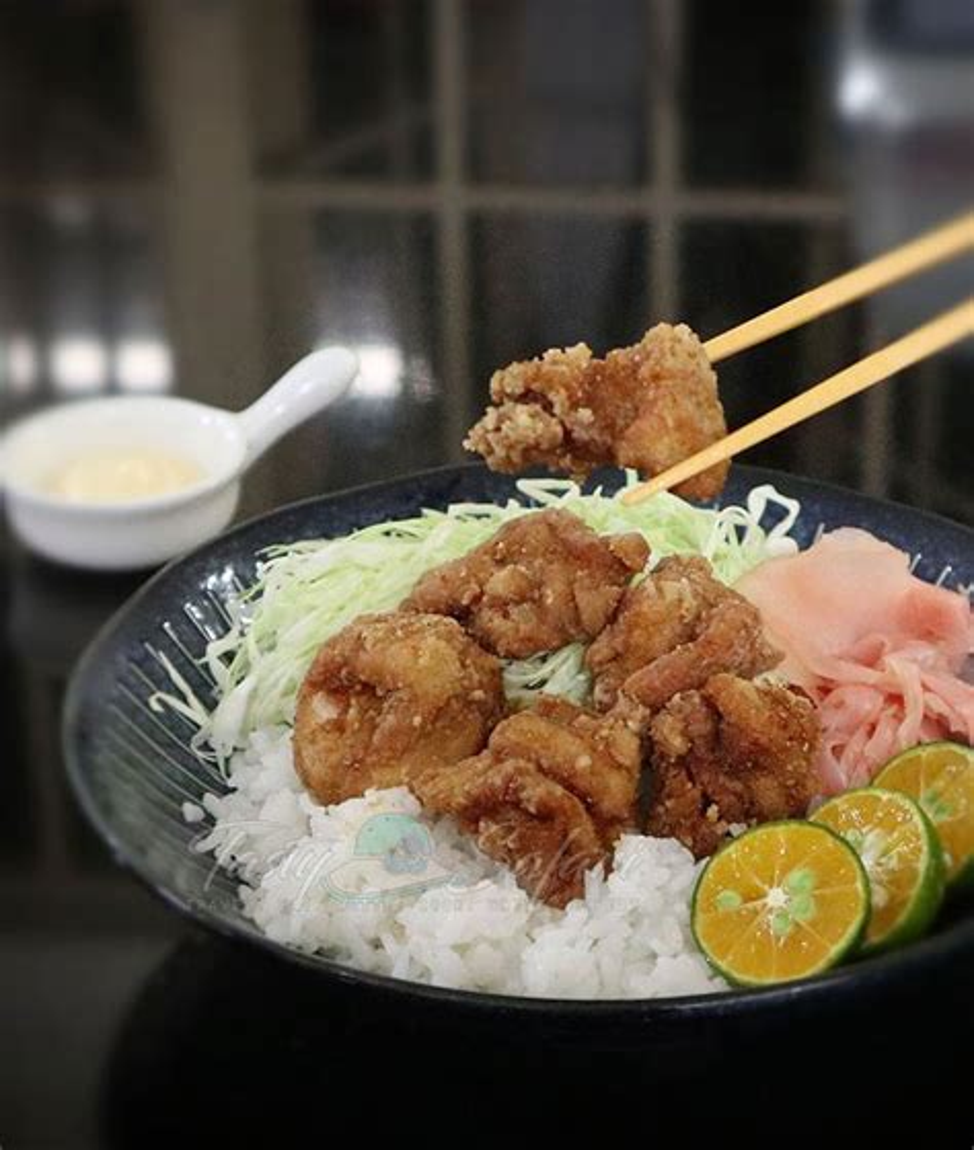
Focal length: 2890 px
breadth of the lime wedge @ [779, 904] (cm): 3.4
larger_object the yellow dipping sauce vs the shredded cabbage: shredded cabbage
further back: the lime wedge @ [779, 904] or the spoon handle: spoon handle
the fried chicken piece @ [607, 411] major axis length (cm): 5.0
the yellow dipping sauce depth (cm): 66.5
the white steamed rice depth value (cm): 56.5
